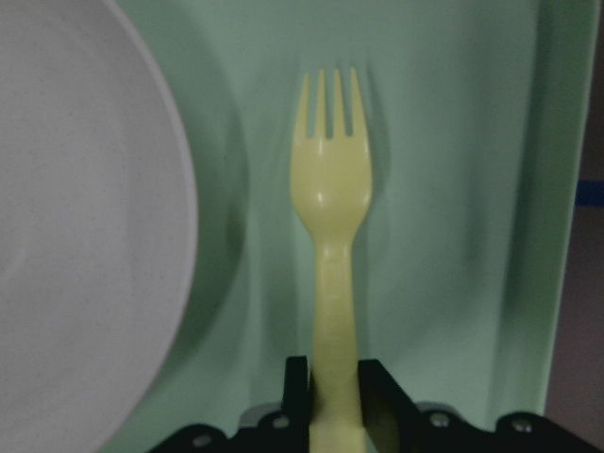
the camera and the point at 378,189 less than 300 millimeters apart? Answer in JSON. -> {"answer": true}
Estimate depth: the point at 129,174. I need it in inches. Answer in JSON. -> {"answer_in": 5.7}
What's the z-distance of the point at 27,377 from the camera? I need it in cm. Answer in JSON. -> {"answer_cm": 15.5}
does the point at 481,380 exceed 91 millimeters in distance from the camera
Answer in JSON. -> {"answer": true}
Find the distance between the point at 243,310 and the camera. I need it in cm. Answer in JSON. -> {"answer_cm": 15.7}
